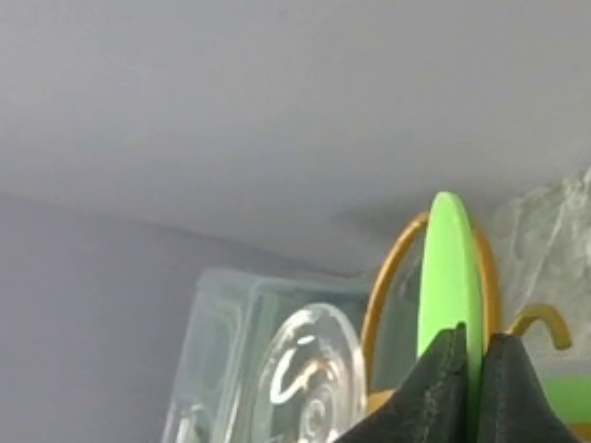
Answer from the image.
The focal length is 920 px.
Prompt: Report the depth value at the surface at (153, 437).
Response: Approximately 102.0 centimeters

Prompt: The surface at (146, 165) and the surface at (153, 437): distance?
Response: Approximately 30.3 centimeters

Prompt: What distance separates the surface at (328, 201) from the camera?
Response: Approximately 92.7 centimeters

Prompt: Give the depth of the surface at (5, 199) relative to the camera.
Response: Approximately 102.8 centimeters

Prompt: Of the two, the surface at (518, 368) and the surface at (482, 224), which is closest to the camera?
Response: The surface at (518, 368)

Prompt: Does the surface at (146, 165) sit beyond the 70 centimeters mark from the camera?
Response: Yep

